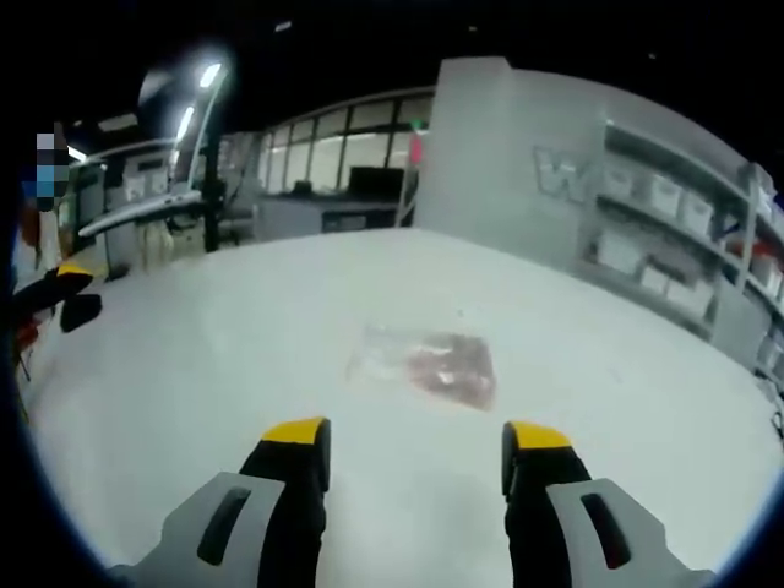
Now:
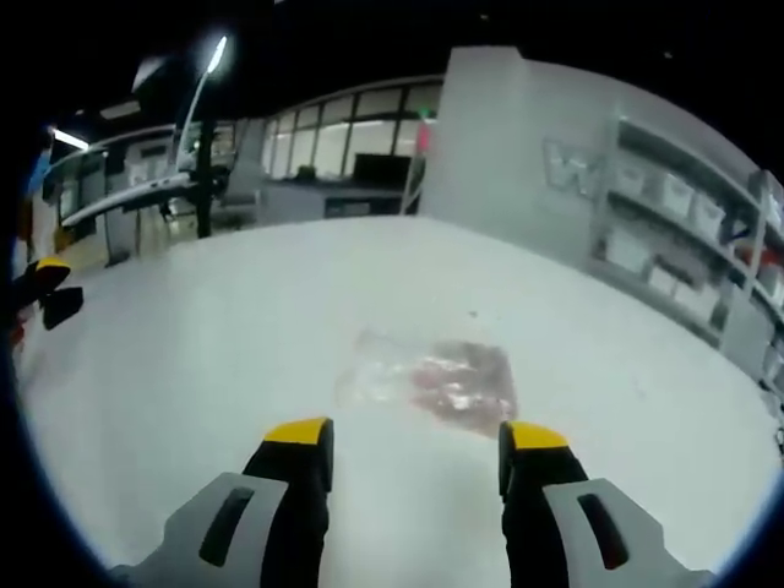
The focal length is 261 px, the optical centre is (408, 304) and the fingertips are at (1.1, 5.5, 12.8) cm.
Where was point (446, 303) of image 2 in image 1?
[439, 304]
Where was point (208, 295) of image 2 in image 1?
[216, 305]
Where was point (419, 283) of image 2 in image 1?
[415, 288]
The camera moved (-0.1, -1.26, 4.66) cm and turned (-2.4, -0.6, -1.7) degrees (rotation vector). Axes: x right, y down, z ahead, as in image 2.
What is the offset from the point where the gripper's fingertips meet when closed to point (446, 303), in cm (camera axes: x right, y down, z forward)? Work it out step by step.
Match in image 1: (439, 304)
Lens distortion: small
Without the rotation = (439, 304) rotated by (2.4, 0.6, 1.7) degrees = (442, 294)
Parallax in y = 294 − 303 = -9 px, too small to triangulate
Estimated depth ≈ 32.4 cm
Right of the camera = (x − centre x) × depth ÷ focal length = (446 − 408) × 32.4 ÷ 261 = 4.7 cm
Down from the camera = (y − centre y) × depth ÷ focal length = (303 − 304) × 32.4 ÷ 261 = -0.1 cm
From the fingertips = (right, down, depth) − fingertips = (4.7, -0.1, 32.4) − (1.1, 5.5, 12.8) = (3.6, -5.6, 19.6) cm
Between the fingers? no
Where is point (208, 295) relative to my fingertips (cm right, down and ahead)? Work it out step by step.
Match in image 1: (216, 305)
Lens distortion: too large to triangulate
Estimated depth ≈ 23.4 cm
Right of the camera ≈ -22.8 cm
Down from the camera ≈ -1.0 cm
From the fingertips = (right, down, depth) − fingertips = (-22.8, -1.0, 23.4) − (1.1, 5.5, 12.8) = (-23.9, -6.5, 10.6) cm
Between the fingers? no
